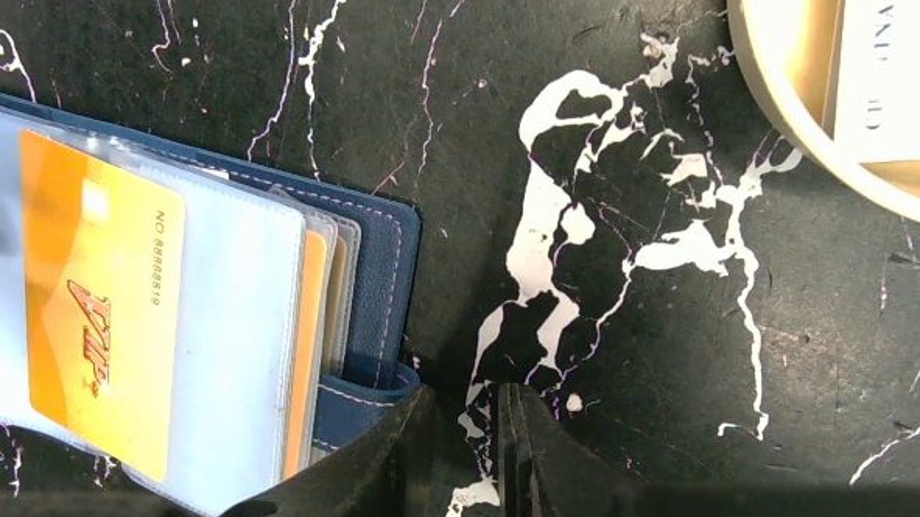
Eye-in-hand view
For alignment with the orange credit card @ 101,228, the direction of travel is left.
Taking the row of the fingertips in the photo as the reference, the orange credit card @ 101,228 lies above it.
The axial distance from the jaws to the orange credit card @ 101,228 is 1.3 inches.
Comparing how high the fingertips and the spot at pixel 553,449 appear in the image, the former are higher.
